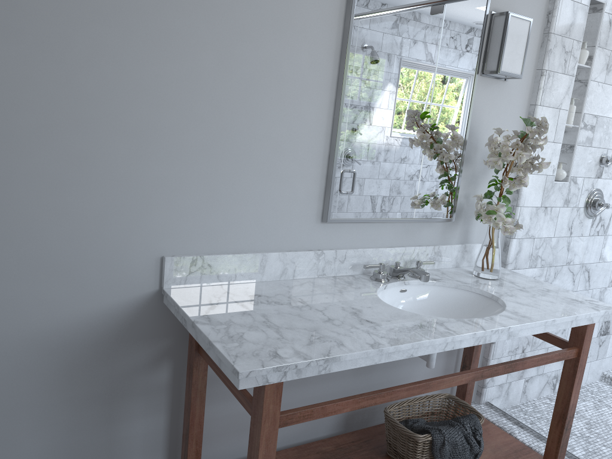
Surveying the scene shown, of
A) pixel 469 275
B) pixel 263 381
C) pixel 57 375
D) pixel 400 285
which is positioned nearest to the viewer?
pixel 263 381

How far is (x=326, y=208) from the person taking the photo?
203 centimetres

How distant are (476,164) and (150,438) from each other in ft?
5.82

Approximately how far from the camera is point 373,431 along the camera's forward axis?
234 centimetres

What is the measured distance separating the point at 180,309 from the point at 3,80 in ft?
2.61

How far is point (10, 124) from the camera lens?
1449 mm

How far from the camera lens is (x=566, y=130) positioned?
5.39m

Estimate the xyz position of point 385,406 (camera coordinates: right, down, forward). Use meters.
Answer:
(0.37, 0.83, 2.48)

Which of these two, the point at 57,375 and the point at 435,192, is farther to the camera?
the point at 435,192

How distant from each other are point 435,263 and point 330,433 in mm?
888

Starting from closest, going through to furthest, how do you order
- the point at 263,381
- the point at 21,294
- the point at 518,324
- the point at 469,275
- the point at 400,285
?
1. the point at 263,381
2. the point at 21,294
3. the point at 518,324
4. the point at 400,285
5. the point at 469,275

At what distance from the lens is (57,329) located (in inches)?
64.3

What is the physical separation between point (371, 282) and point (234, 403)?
0.71m

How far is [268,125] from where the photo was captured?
6.06 feet

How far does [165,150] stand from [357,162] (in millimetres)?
743

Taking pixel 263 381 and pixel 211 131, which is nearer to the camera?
pixel 263 381

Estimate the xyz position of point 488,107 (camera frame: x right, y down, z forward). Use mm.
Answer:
(822, -547, 2386)

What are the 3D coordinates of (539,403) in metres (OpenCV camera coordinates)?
(2.10, 1.57, 4.77)

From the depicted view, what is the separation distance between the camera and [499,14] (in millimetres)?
2232

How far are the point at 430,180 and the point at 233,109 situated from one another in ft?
3.07

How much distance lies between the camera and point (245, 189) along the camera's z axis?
186 cm

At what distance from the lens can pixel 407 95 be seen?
210 cm

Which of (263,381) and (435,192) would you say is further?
(435,192)
